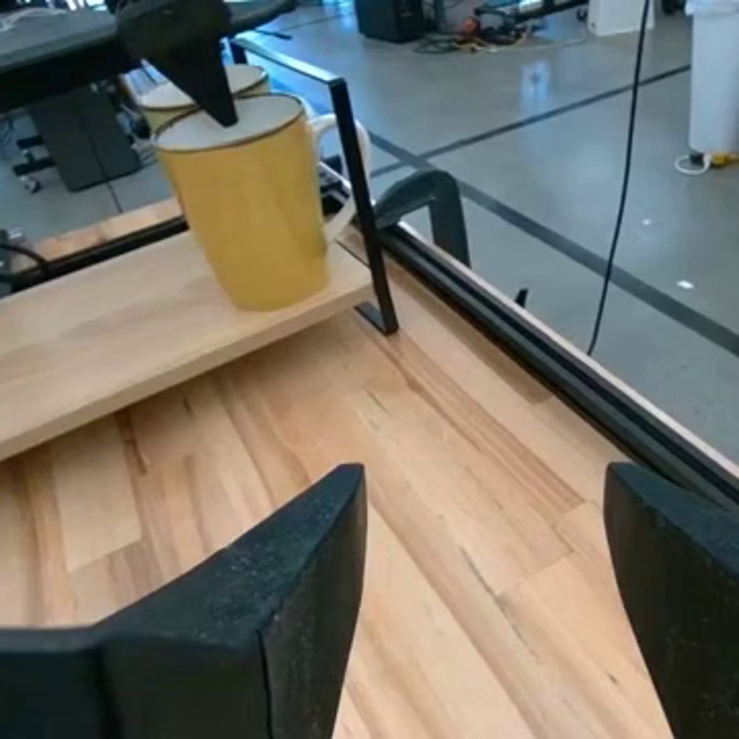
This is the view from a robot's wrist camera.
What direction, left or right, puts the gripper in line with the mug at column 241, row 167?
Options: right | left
left
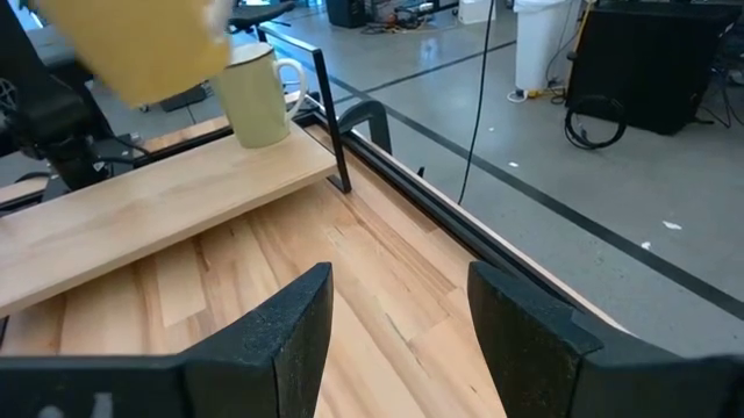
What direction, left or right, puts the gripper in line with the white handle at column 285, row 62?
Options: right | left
left
